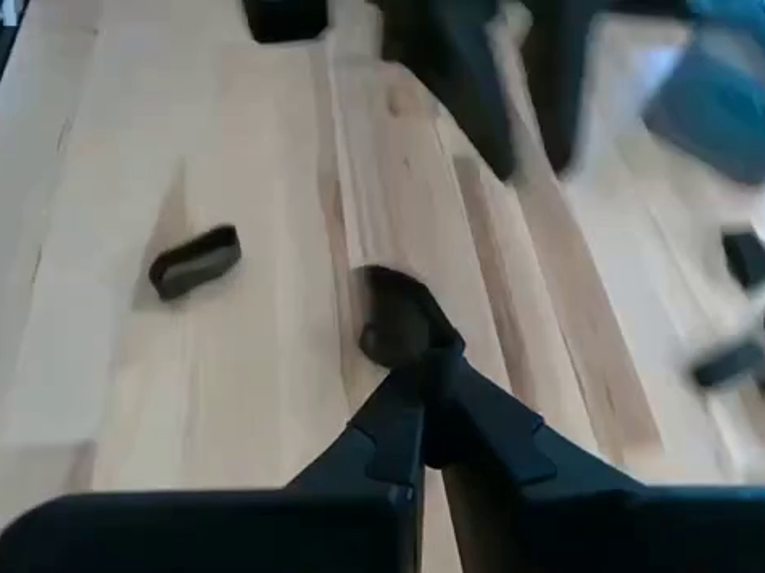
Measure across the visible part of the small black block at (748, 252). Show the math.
True span: about 4.2 cm
Edges: (743, 233), (757, 287)
Span in the image = sqrt((757 - 743)^2 + (287 - 233)^2) = 56 px
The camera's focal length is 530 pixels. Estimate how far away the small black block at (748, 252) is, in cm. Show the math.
Distance = focal length * true span / span in the image = 530 * 4.2 / 56 = 39.8 cm
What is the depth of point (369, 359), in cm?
29.9
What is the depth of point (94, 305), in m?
0.28
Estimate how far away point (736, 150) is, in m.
0.43
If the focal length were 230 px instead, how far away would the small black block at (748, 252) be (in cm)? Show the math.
Distance = focal length * true span / span in the image = 230 * 4.2 / 56 = 17.2 cm
